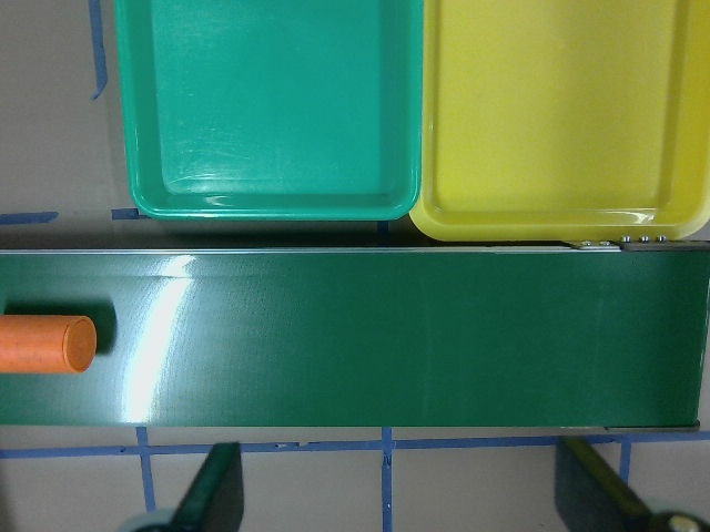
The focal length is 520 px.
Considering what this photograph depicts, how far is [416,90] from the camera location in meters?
0.427

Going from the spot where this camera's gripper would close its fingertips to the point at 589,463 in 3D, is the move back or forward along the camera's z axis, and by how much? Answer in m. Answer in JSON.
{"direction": "back", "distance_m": 0.034}

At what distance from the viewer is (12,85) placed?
0.453 meters

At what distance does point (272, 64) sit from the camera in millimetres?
443

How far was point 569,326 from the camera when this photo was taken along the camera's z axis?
416 mm

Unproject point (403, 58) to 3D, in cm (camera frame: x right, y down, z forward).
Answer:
(3.8, -17.4, 43.0)

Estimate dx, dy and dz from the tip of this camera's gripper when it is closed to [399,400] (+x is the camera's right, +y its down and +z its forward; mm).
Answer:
(24, 55, 270)

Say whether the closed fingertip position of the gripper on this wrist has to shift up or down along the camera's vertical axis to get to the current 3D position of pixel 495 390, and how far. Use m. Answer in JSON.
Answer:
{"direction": "down", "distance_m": 0.046}

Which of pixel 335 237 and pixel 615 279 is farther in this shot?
pixel 335 237

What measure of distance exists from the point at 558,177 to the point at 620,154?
0.187 ft

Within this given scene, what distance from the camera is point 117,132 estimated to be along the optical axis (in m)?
0.459

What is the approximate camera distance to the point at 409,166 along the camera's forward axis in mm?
435

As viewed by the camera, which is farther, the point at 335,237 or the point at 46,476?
the point at 46,476

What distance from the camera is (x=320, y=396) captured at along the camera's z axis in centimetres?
43.2

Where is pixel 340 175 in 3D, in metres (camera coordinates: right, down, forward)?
(-0.015, -0.080, 0.459)

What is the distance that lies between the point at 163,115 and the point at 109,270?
0.474 ft

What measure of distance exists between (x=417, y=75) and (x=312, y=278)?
0.618 feet

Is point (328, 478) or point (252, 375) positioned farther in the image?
point (328, 478)

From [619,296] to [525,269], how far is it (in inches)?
3.10

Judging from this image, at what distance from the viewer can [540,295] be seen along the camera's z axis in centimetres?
41.2

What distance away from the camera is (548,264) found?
40.7 centimetres

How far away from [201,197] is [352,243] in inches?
5.60

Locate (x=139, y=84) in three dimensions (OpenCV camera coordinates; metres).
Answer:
(-0.186, -0.155, 0.439)

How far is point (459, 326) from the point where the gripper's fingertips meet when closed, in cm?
26.7

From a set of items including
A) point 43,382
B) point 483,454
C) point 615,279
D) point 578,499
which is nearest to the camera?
point 578,499

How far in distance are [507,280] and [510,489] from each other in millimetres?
245

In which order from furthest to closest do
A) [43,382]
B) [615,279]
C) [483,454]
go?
[483,454] > [43,382] > [615,279]
